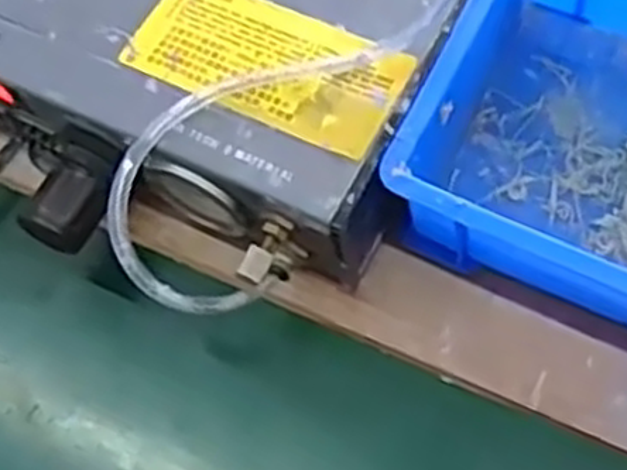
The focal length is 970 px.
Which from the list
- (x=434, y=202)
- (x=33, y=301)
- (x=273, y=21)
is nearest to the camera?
(x=434, y=202)

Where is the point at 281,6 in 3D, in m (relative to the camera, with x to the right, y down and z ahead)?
(-0.013, -0.093, 0.388)

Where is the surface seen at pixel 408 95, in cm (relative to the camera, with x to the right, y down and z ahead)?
(3.6, -5.3, 36.1)

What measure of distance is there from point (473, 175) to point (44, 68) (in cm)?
17.8

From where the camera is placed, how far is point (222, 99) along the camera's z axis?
1.207 ft

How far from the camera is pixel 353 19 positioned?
1.243 feet

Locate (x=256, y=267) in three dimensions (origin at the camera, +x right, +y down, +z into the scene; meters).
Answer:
(-0.020, 0.011, 0.357)

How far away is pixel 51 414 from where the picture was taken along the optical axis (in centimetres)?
40.4

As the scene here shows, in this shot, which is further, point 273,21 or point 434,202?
point 273,21

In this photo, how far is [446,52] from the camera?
1.193 feet

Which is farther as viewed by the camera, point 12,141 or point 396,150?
point 12,141

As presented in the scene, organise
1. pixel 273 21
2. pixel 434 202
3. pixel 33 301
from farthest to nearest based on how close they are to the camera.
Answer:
pixel 33 301 > pixel 273 21 > pixel 434 202

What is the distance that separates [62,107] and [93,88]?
0.045ft

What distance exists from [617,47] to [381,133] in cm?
14.0

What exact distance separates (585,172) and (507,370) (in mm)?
91

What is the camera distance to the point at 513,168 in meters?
0.406

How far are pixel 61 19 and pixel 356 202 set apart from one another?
0.485 ft

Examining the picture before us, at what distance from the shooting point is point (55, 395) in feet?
1.339

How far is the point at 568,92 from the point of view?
1.367 ft

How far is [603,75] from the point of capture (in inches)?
16.42

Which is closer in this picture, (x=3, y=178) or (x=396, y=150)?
(x=396, y=150)

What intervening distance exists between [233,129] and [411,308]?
0.335 ft

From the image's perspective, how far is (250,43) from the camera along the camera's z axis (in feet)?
1.243
